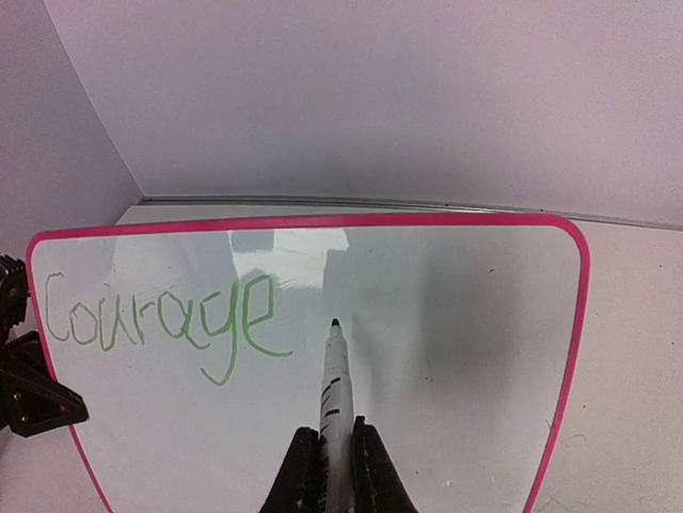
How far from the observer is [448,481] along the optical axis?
0.606ft

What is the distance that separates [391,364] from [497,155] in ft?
1.31

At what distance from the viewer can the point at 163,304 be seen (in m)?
0.20

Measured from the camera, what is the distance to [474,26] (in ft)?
1.10

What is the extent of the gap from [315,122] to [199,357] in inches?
16.71

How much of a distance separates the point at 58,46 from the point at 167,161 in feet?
1.19

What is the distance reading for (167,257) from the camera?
0.642ft

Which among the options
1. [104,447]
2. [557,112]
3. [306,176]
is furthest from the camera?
[306,176]

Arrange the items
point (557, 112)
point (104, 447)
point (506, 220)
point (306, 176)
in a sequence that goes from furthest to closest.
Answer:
point (306, 176) > point (557, 112) > point (104, 447) > point (506, 220)

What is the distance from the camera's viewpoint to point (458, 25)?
1.124 ft

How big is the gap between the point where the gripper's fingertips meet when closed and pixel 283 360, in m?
0.10

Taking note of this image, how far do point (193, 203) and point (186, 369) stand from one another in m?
0.59

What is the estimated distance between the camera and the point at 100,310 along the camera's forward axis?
0.672 ft

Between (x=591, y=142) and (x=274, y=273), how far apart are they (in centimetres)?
45.7

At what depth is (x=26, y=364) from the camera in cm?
20.9

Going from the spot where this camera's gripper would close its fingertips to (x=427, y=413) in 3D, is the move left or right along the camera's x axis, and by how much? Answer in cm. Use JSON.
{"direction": "right", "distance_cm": 4.9}

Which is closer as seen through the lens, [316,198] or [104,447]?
[104,447]

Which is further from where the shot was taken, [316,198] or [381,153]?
[316,198]

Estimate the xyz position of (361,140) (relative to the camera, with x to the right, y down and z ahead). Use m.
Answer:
(0.042, -0.175, 0.528)

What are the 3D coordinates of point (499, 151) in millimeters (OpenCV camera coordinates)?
(231, -148, 459)

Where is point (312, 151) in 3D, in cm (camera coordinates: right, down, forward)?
(-3.4, -17.1, 57.2)

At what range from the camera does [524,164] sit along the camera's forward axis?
459 mm

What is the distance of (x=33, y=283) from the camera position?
208mm

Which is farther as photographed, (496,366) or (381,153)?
(381,153)

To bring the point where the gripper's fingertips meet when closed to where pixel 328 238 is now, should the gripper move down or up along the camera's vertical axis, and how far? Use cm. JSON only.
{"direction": "up", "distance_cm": 6.1}

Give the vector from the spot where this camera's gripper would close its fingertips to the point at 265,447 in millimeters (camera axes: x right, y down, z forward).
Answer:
(-43, 61, 103)

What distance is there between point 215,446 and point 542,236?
0.737ft
